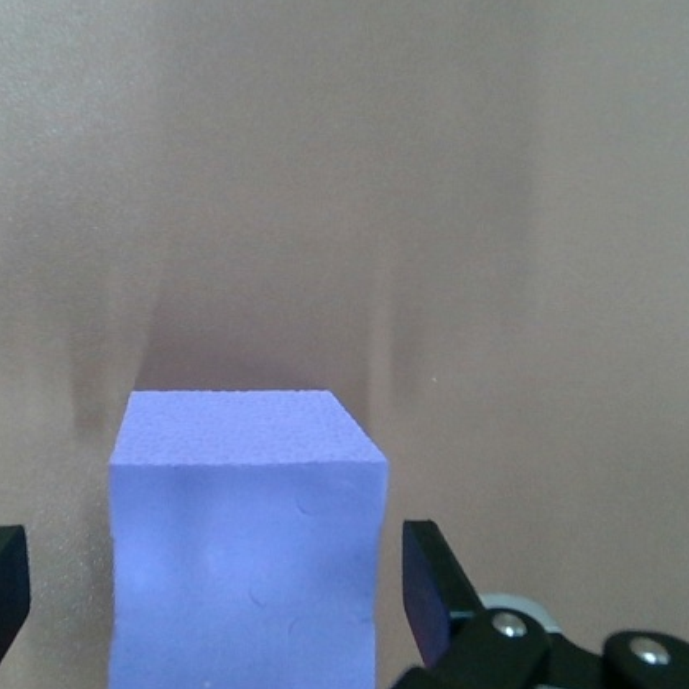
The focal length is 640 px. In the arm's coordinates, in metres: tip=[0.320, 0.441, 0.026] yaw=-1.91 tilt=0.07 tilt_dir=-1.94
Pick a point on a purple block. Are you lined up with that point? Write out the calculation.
Purple block: at (247, 495)
Going straight down, the gripper lands at: (214, 533)
Offset right in the image ≈ 0.007 m
Offset up in the image ≈ 0.022 m
Image right, in the arm's axes = (cos(yaw), sin(yaw)) = (cos(-1.91), sin(-1.91)) = (-0.333, -0.943)
Image up, in the arm's axes = (-sin(yaw), cos(yaw)) = (0.943, -0.333)
Move = offset right × image right + offset up × image up = 0.007 × (-0.333, -0.943) + 0.022 × (0.943, -0.333) = (0.018, -0.014) m
Target = tip + move = (0.320, 0.441) + (0.018, -0.014) = (0.338, 0.427) m
Length of the move = √(0.018² + (-0.014)²) = 0.023 m
Lined up (within 0.02 m)? 0.023 ≥ 0.02, so no
